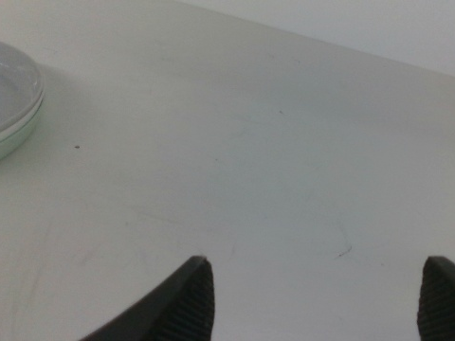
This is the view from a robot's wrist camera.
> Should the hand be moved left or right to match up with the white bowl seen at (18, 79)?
Left, judging by the image.
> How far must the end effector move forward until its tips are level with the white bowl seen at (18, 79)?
That'd be 10.3 in.
